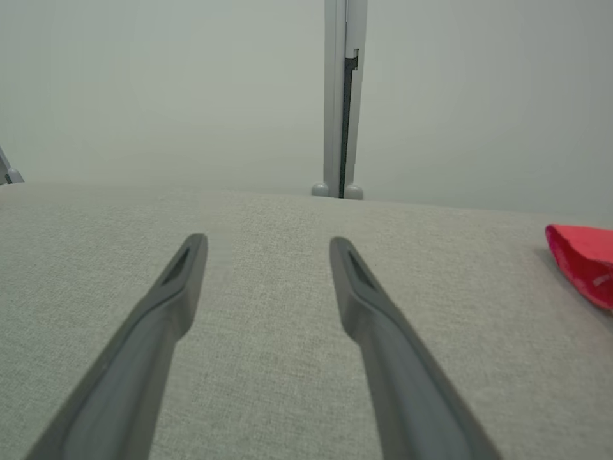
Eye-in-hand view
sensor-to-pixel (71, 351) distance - 201 mm.
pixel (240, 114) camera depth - 636 mm.
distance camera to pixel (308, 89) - 587 mm.
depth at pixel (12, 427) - 161 mm.
